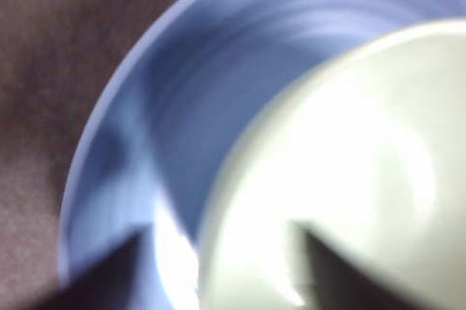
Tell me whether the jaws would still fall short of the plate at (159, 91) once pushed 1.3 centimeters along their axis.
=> Yes
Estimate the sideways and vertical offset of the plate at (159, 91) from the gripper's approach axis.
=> You'd move 2.1 centimeters to the left and 3.4 centimeters up.
